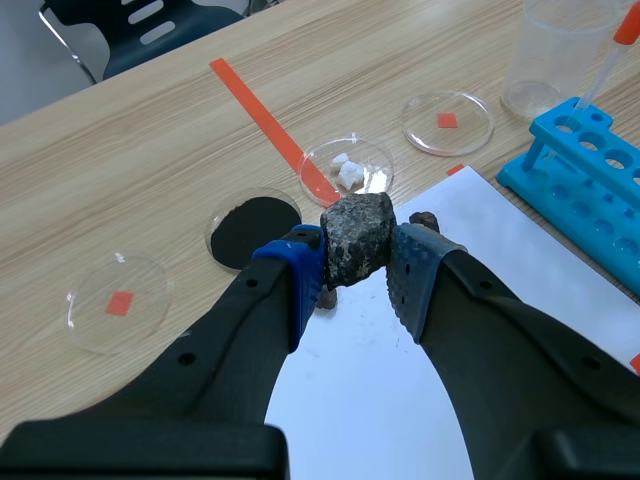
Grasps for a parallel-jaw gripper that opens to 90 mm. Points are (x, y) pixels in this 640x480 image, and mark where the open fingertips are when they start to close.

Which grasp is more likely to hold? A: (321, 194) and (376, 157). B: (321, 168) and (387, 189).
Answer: A

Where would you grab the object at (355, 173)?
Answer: [[330, 182], [372, 175]]

